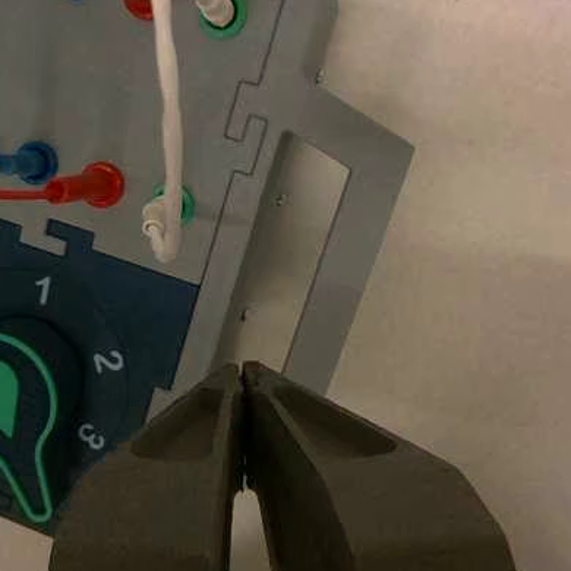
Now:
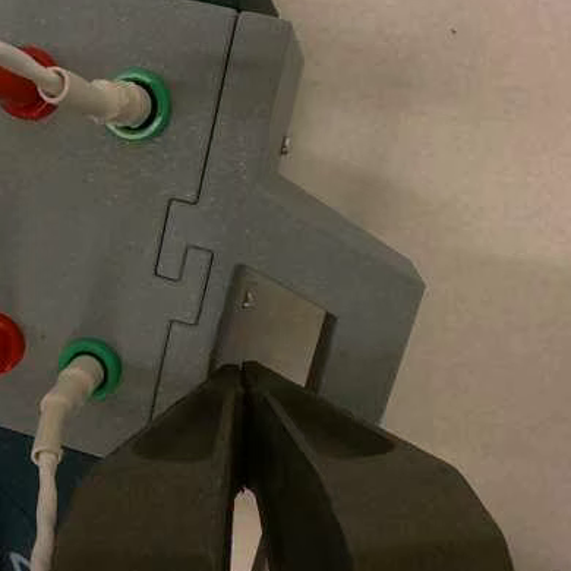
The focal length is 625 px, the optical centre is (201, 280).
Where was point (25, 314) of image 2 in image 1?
[126, 164]
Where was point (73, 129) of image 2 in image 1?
[176, 28]
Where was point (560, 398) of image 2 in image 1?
[525, 297]
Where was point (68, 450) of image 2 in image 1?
[147, 271]
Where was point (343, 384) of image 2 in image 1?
[353, 217]
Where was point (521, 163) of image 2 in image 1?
[503, 102]
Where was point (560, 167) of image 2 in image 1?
[533, 107]
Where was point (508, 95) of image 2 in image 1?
[495, 49]
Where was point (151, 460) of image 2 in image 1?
on the gripper
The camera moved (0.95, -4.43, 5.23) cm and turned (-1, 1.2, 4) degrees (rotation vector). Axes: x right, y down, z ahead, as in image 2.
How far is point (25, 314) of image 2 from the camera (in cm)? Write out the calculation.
In image 1: (126, 164)
Lens distortion: small
Without the rotation = (126, 164) rotated by (1, -1.2, -4) degrees = (104, 158)
Disparity in y = 158 − 314 = -156 px
Pixels from centre = 158 − 280 = -122 px
Depth = (focal length × move down − pixels from centre × move ahead) ÷ disparity = (625 × (-4.43) − (-122) × 5.23) ÷ (-156) = (-2768.75 − (-638.06)) ÷ (-156) = -2130.69 ÷ (-156) = 13.7 cm
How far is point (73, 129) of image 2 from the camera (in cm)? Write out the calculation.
In image 1: (176, 28)
Lens distortion: small
Without the rotation = (176, 28) rotated by (1, -1.2, -4) degrees = (145, 18)
Disparity in y = 18 − 129 = -111 px
Pixels from centre = 18 − 280 = -262 px
Depth = (focal length × move down − pixels from centre × move ahead) ÷ disparity = (625 × (-4.43) − (-262) × 5.23) ÷ (-111) = (-2768.75 − (-1370.26)) ÷ (-111) = -1398.49 ÷ (-111) = 12.6 cm
